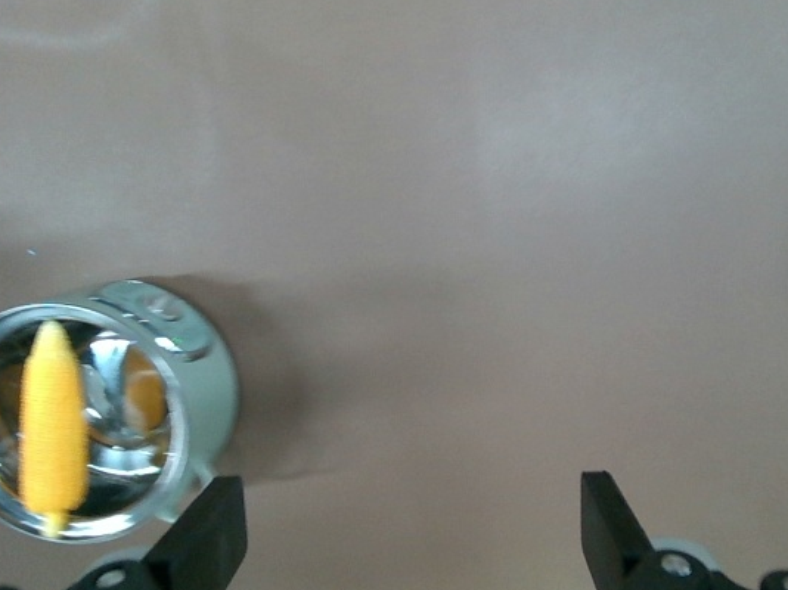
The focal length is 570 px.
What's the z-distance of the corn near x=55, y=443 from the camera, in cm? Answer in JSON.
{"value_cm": 51.3}
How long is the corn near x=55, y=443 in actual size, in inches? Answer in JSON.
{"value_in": 8.0}
